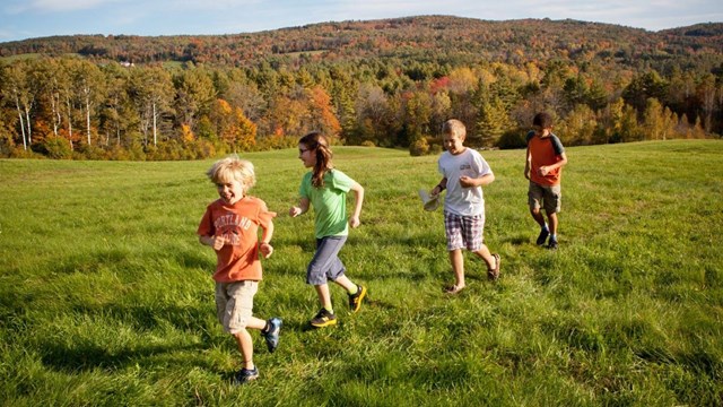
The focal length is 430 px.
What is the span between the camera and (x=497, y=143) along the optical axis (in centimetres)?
7725

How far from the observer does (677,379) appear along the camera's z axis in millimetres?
3242

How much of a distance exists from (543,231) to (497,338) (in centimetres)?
377

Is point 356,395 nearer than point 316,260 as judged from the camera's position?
Yes

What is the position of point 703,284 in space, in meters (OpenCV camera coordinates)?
(3.97, 0.94, 5.04)

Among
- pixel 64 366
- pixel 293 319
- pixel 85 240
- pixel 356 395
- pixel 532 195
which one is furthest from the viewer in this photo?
pixel 85 240

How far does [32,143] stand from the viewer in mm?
58219

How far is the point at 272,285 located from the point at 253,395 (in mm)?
2103

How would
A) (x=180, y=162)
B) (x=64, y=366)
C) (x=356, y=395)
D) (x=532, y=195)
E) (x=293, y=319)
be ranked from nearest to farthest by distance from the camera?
(x=356, y=395)
(x=64, y=366)
(x=293, y=319)
(x=532, y=195)
(x=180, y=162)

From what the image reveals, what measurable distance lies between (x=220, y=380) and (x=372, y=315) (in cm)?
165

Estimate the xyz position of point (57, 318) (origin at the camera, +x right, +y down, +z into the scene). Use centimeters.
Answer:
(-310, 117, 441)

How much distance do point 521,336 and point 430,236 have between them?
3.41m

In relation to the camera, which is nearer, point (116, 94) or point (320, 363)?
point (320, 363)

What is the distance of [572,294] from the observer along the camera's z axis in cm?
482

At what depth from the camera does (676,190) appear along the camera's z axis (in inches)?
453

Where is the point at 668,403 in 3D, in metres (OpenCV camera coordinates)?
(2.12, 1.38, 3.00)

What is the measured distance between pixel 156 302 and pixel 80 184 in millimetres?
21761

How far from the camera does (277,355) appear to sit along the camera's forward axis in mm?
3896

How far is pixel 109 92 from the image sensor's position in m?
61.7

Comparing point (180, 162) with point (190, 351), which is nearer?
point (190, 351)

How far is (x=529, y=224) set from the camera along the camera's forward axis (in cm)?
816

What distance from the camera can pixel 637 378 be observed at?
3281mm

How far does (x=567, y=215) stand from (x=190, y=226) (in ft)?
26.0
